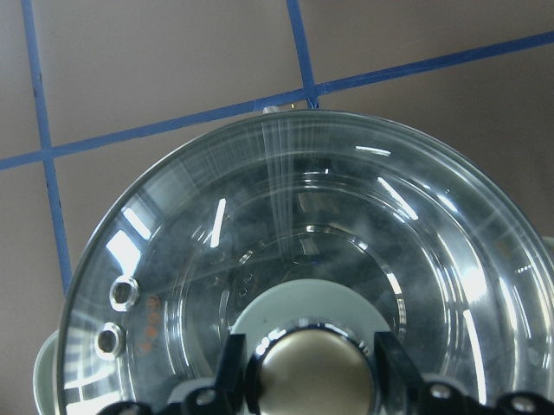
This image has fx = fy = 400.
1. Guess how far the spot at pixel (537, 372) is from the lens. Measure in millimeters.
184
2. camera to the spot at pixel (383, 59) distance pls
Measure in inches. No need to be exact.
14
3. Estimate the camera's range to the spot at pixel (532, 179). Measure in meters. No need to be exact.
0.33
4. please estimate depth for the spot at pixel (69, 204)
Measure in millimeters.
358
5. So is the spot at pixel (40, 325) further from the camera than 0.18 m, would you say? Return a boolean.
True
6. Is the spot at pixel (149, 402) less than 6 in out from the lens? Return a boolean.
False
